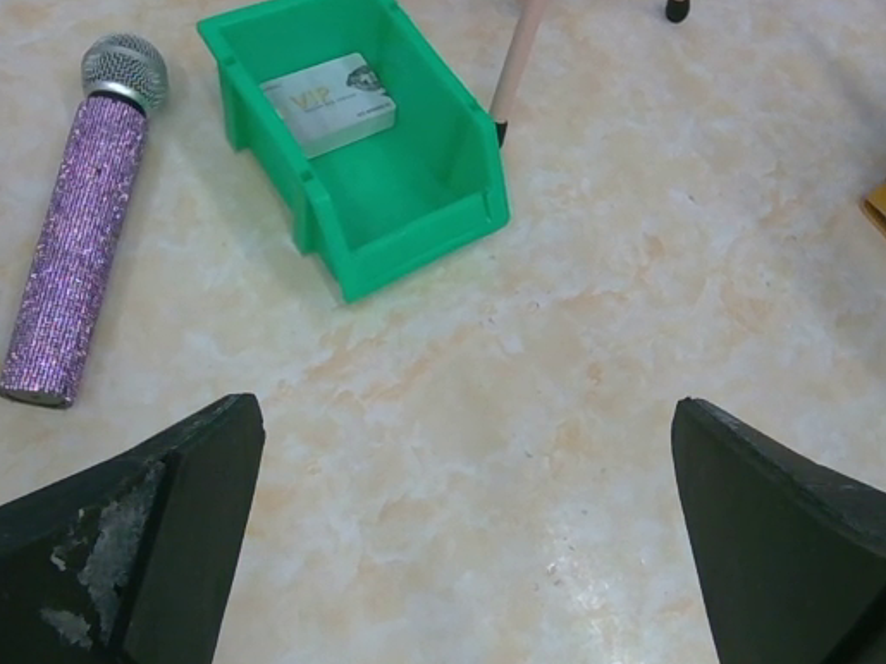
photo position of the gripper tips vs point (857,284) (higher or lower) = lower
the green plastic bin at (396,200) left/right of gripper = left
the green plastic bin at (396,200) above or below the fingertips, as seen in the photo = above
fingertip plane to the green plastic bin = 30.0 centimeters
